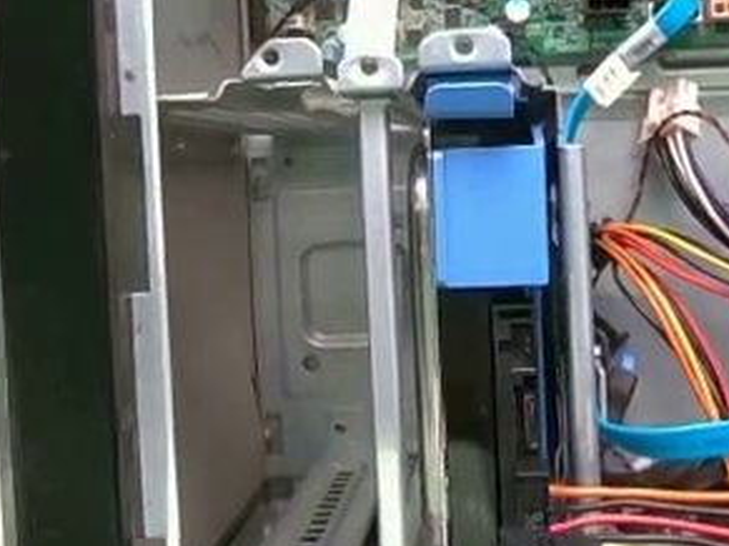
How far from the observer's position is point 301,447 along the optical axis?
352mm

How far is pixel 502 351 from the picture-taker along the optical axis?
0.19 m

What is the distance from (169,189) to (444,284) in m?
0.10

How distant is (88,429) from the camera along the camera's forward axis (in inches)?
7.16

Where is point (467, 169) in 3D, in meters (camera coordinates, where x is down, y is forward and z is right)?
(-0.019, 0.183, 0.019)

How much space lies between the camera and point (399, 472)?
0.642 ft

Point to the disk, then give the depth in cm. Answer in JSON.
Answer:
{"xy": [494, 432], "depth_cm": 19.3}

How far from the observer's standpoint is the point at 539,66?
0.32m

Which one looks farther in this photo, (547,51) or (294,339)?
(294,339)

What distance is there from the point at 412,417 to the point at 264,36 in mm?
171

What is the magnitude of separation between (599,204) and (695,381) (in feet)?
0.28

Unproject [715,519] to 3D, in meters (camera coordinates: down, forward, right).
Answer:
(0.047, 0.187, 0.067)

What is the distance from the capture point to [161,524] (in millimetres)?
189

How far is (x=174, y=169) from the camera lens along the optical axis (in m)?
0.27

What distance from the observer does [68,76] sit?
17.6 cm

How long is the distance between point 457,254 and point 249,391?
164 mm

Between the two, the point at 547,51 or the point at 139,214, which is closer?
the point at 139,214
